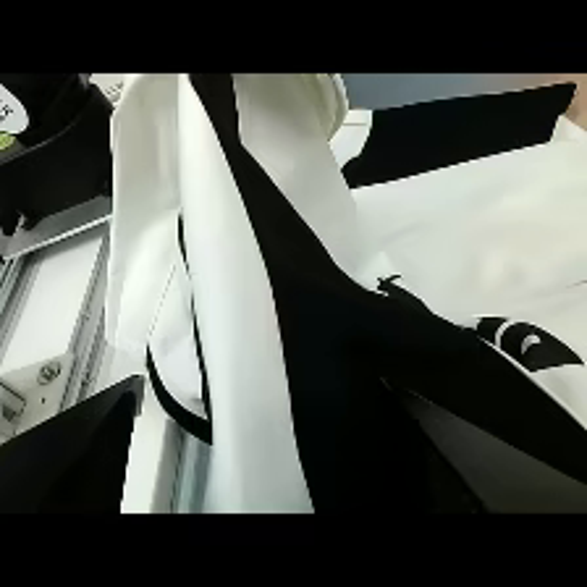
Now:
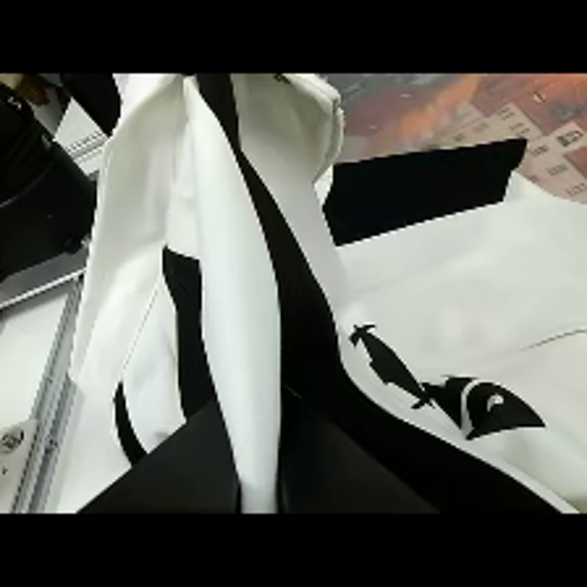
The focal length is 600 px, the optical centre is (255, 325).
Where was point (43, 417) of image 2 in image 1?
[79, 352]
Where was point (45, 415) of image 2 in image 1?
[82, 350]
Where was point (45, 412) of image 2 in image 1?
[82, 348]
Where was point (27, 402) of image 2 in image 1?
[64, 338]
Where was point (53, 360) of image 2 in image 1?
[90, 297]
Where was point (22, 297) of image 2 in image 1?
[57, 238]
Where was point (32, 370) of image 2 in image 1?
[68, 309]
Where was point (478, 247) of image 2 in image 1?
[518, 190]
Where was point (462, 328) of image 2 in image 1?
[498, 270]
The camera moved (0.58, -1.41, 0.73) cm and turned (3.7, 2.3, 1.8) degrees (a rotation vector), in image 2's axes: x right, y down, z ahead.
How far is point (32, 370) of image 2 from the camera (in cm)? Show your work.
In image 1: (68, 309)
Lens distortion: small
Corrected for the turn = (68, 309) rotated by (-3.7, -2.3, -1.8) degrees = (41, 354)
Parallax in y = 354 - 370 = -16 px
Pixels from centre = 354 - 325 = 29 px
Depth = (focal length * move down - pixels from centre * move ahead) / parallax = (600 * (-1.41) - 29 * 0.73) / (-16) = (-846 - 21.17) / (-16) = -867.17 / (-16) = 54.2 cm
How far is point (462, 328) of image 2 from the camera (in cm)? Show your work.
In image 1: (498, 270)
Lens distortion: small
Corrected for the turn = (498, 270) rotated by (-3.7, -2.3, -1.8) degrees = (468, 302)
Parallax in y = 302 - 328 = -26 px
Pixels from centre = 302 - 325 = -23 px
Depth = (focal length * move down - pixels from centre * move ahead) / parallax = (600 * (-1.41) - (-23) * 0.73) / (-26) = (-846 - (-16.79)) / (-26) = -829.21 / (-26) = 31.9 cm
